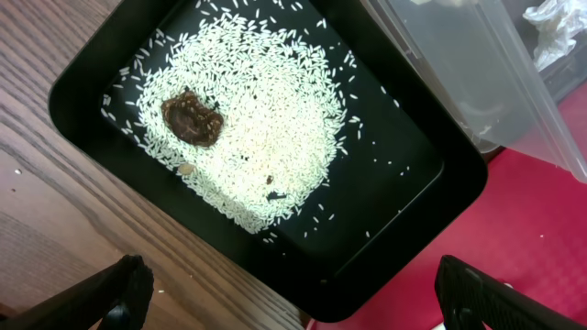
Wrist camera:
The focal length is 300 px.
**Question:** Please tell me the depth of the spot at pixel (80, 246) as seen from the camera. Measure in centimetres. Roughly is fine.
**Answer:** 24

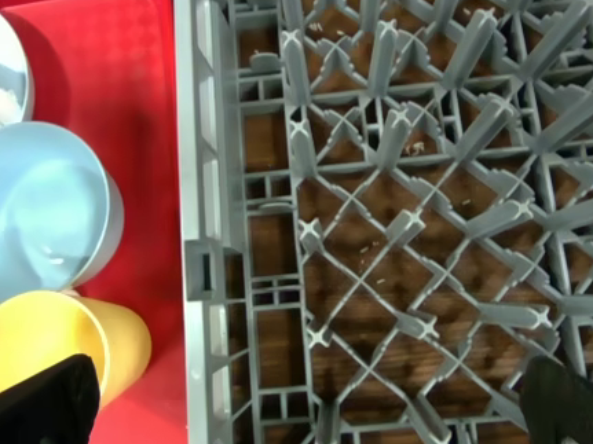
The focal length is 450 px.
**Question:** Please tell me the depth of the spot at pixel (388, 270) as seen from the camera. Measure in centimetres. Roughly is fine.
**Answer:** 30

